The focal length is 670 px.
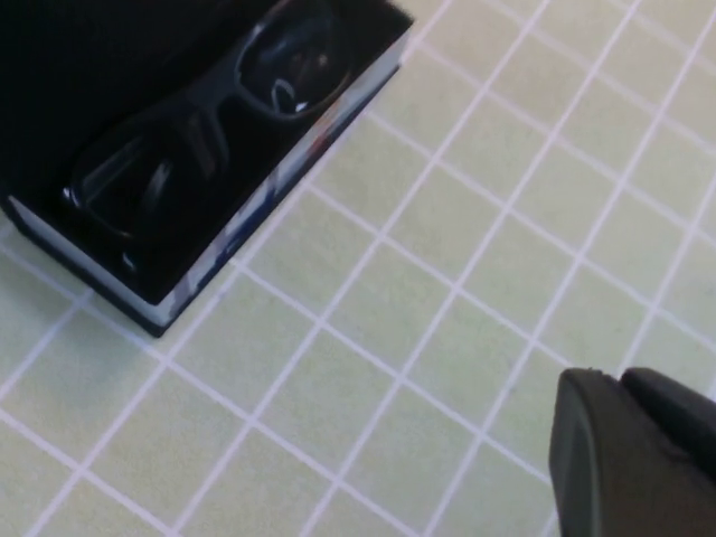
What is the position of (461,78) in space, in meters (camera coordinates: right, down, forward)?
(0.050, -0.092, 0.313)

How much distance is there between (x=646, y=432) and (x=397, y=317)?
0.185m

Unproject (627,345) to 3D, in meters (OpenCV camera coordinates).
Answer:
(0.115, 0.028, 0.287)

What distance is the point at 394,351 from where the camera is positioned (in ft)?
0.884

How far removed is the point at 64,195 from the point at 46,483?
100 mm

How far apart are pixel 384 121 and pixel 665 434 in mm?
231

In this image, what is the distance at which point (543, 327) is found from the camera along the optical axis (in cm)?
28.3

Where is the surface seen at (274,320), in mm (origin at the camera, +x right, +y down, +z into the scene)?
(-31, 17, 265)

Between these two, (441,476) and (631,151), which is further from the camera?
(631,151)

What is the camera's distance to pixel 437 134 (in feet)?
0.992

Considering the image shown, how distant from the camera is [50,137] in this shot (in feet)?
0.754

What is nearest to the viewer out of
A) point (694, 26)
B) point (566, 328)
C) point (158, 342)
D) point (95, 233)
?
point (95, 233)

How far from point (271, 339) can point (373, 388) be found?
44 millimetres

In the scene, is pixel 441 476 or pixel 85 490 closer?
pixel 85 490

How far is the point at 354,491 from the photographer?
0.252 m

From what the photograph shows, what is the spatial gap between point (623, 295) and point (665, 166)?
7.0cm

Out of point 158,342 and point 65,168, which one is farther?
point 158,342

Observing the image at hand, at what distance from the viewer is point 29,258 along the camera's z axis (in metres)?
0.258

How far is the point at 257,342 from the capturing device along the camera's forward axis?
262 millimetres

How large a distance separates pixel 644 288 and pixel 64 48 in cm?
25.0

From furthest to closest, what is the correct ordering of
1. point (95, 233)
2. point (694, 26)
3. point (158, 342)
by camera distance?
point (694, 26) → point (158, 342) → point (95, 233)

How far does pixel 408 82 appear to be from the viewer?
1.011 feet

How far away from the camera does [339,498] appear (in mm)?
250
